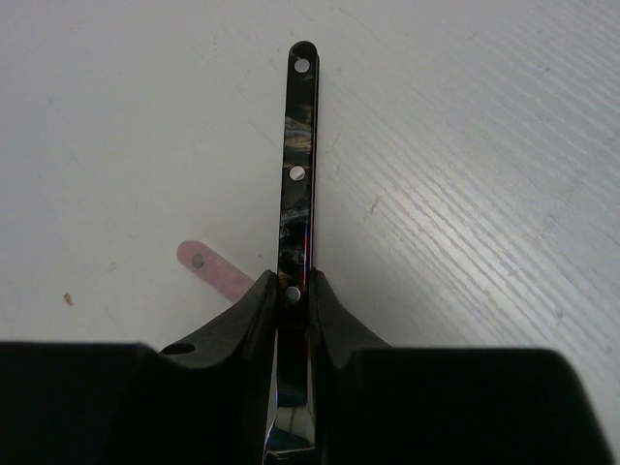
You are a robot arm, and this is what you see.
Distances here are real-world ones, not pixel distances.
(1) Q: distance between the point at column 388, row 295 and the point at column 600, row 310?
Solution: 7.3cm
(2) Is the point at column 388, row 295 more than 30cm from where the picture was taken?
Solution: No
(3) Find the distance between the point at column 75, row 90 and the camera.
Solution: 19.4cm
(4) please estimate depth for the point at column 600, row 310
Solution: 13.2cm
(5) Tell which is farther away: the point at column 462, row 291 or the point at column 28, row 173.
Solution: The point at column 28, row 173
(6) Let me know the depth of the point at column 66, row 141.
Solution: 19.2cm
(7) So how far away from us is the point at column 41, row 285 in this picture?
Solution: 18.6cm
